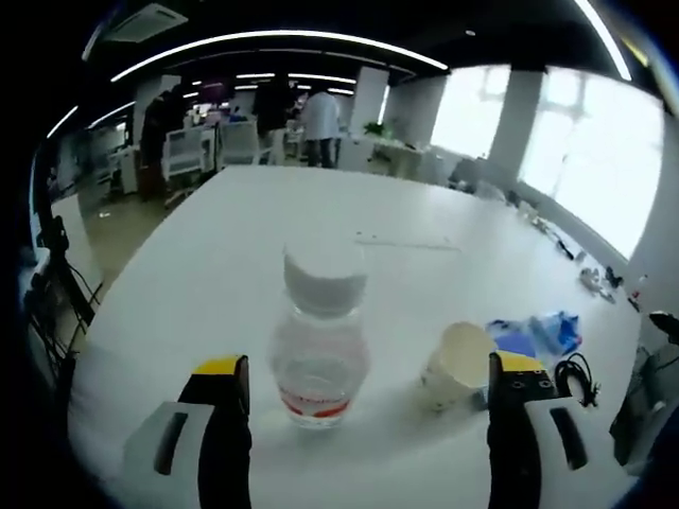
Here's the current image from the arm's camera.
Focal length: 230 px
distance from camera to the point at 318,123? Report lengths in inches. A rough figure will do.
approx. 85 inches
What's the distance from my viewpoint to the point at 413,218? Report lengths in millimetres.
approx. 605 millimetres
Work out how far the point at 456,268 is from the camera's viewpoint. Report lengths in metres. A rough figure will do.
approx. 0.43 metres
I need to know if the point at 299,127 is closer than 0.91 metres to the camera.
no
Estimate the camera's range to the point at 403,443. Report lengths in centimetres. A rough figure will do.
approx. 16 centimetres
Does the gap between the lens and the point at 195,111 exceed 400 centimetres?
no
